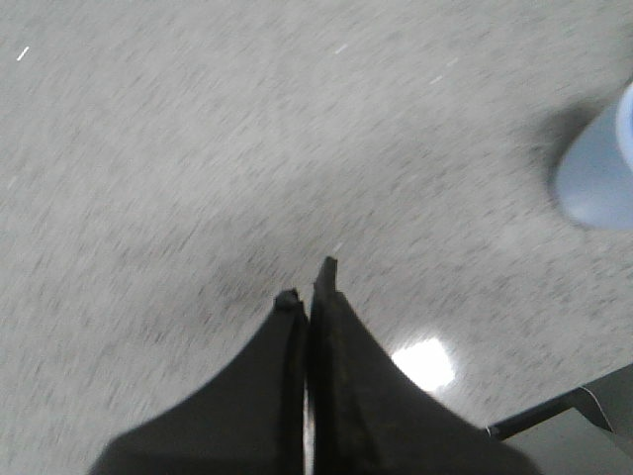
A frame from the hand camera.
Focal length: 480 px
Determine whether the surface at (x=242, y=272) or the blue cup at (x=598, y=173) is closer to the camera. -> the blue cup at (x=598, y=173)
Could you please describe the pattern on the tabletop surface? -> The surface is grey with rows of small, pale, blurry flecks.
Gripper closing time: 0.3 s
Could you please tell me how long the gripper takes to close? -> The gripper closing time is given as 0.3 s.
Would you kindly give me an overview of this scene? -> The camera looks down at a grey, speckled surface, with dark gripper fingers reaching in from the bottom. A light blue object sits partly in view at the right edge, and a dark-edged item is in the lower right corner. A bright white patch shows near the gripper.
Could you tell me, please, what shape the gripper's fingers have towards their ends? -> They taper to narrow, pointed tips.
